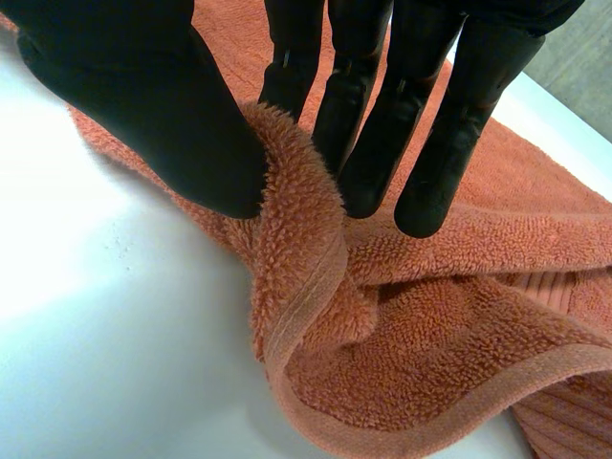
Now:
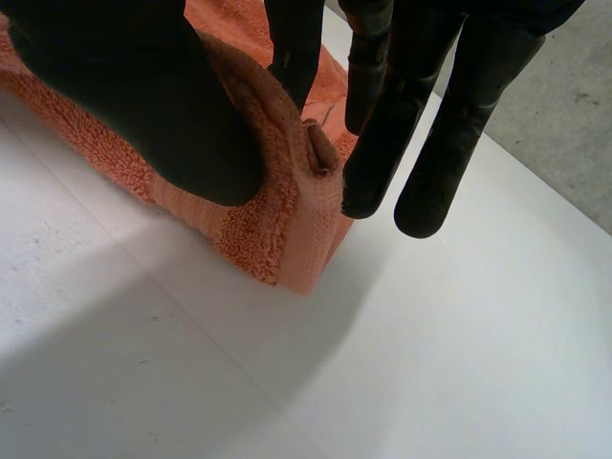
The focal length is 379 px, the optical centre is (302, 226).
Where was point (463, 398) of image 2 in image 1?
out of view
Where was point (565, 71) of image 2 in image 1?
out of view
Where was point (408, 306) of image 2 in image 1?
out of view
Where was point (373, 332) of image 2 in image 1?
out of view
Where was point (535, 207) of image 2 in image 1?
out of view
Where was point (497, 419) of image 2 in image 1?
out of view
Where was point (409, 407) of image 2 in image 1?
out of view
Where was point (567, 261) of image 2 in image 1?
out of view
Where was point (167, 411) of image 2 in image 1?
out of view
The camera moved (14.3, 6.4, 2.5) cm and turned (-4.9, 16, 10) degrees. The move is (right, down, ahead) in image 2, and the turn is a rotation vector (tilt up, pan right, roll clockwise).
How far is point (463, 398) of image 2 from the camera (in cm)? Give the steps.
Same point in image 1: out of view, so can't triangulate
Estimated depth: about 18.1 cm
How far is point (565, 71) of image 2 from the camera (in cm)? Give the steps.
Same point in image 1: out of view, so can't triangulate
Estimated depth: about 48.1 cm
